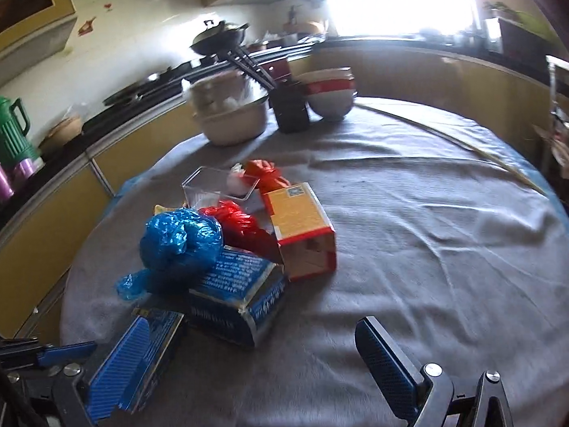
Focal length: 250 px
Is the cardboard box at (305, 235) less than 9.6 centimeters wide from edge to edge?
Yes.

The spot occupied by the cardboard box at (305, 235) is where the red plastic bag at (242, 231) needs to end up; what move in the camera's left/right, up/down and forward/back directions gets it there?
5.0 centimeters to the right / 0.5 centimeters down / 3.8 centimeters back.

